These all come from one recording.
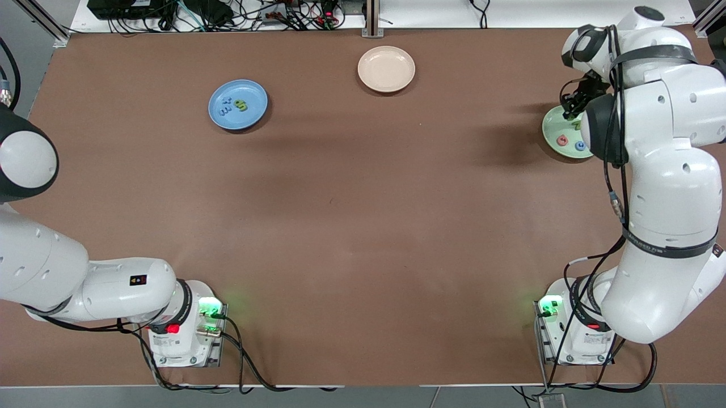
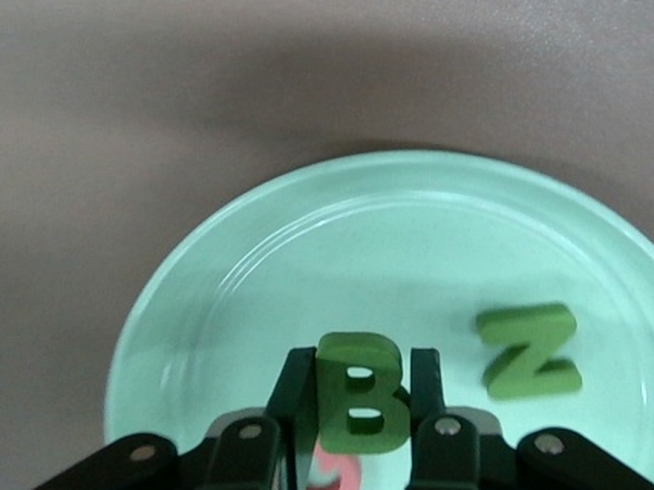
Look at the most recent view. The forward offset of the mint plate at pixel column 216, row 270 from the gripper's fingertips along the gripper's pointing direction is 33 millimetres.
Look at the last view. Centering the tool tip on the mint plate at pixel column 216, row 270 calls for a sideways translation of 49 millimetres left.
